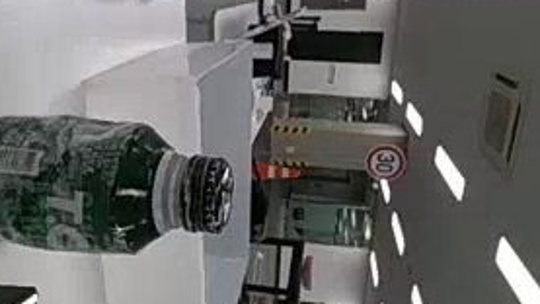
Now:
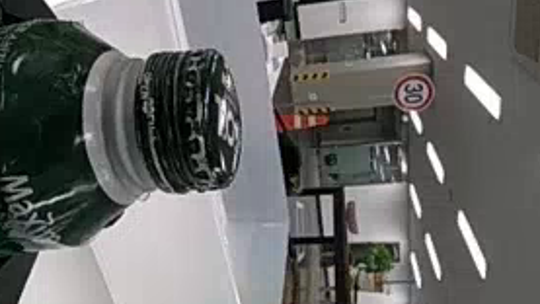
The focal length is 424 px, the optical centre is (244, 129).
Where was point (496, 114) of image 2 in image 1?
[458, 195]
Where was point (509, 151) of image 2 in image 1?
[467, 233]
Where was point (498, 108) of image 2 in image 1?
[461, 190]
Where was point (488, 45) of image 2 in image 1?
[460, 130]
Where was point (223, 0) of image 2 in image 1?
[226, 71]
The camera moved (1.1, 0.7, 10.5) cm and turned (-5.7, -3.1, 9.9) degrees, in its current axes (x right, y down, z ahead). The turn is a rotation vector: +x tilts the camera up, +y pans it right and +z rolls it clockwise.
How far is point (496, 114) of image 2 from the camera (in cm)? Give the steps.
In image 1: (458, 195)
Lens distortion: small
Without the rotation = (458, 195) rotated by (5.7, 3.1, -9.9) degrees = (491, 113)
Shift in x = 491 − 496 = -5 px, too small to triangulate
Depth ≈ 490.1 cm
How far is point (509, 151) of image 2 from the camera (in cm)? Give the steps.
In image 1: (467, 233)
Lens distortion: small
Without the rotation = (467, 233) rotated by (5.7, 3.1, -9.9) degrees = (505, 150)
Shift in x = 505 − 509 = -4 px, too small to triangulate
Depth ≈ 459.1 cm
